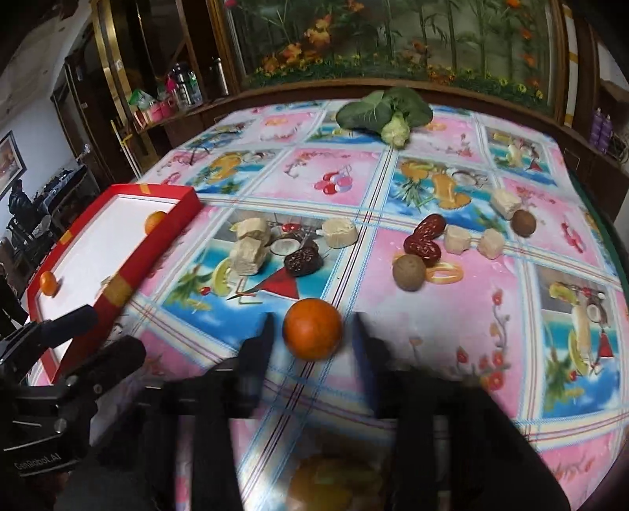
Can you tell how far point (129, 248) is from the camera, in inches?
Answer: ~8.7 in
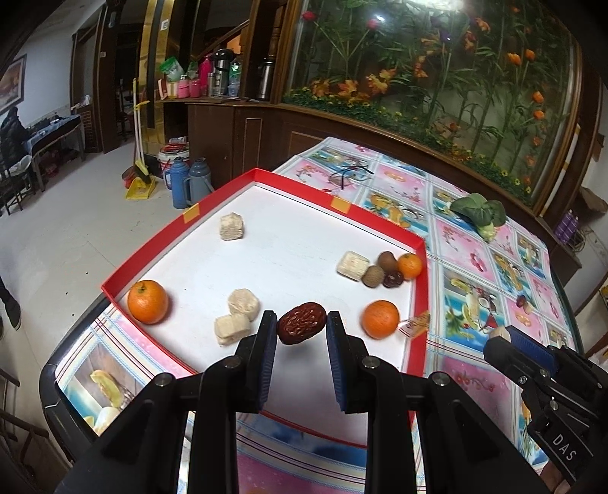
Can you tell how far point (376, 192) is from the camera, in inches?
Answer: ~16.5 in
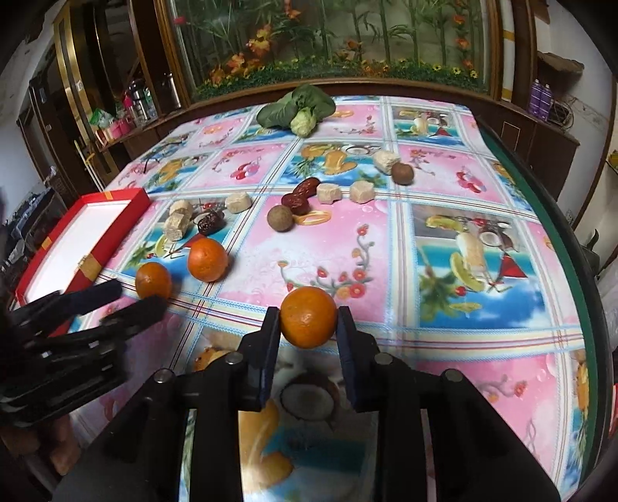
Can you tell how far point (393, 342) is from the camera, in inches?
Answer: ~5.1 in
